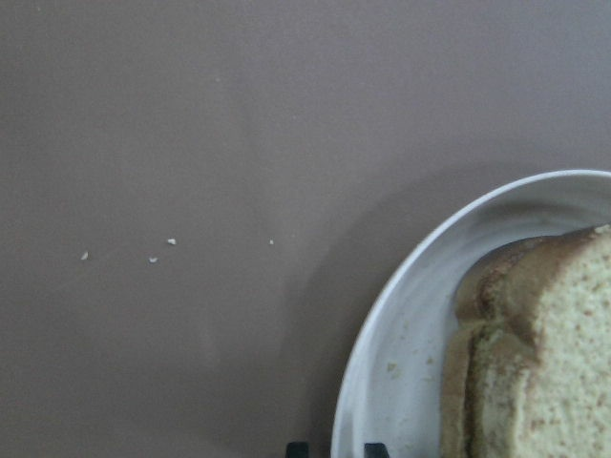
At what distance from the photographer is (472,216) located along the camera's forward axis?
17.1 cm

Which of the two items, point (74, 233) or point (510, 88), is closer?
point (74, 233)

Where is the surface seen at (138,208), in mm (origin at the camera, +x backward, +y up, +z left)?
(-155, 8, 58)

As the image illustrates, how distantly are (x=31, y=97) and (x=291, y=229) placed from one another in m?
0.099

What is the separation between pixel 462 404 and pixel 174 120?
14.3cm

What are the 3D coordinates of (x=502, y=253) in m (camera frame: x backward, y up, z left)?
(-0.170, -0.008, -0.075)

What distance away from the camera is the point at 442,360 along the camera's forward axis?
0.564ft

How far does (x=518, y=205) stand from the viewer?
177 mm

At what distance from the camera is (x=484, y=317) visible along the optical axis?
15.9 cm

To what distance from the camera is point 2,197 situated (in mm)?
145

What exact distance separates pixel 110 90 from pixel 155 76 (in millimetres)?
16

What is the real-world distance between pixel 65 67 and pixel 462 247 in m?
0.158

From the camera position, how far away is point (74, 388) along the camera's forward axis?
0.486 feet

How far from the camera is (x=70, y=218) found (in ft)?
0.491

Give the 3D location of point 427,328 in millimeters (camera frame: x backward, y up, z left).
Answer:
(-170, -37, -46)

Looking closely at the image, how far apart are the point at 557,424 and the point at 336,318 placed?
0.077 meters

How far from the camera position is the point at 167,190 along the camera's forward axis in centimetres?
15.7

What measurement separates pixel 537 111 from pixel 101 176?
179mm

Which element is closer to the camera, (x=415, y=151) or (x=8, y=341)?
(x=8, y=341)

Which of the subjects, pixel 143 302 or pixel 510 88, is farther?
pixel 510 88

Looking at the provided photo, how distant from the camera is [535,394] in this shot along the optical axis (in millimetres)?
129
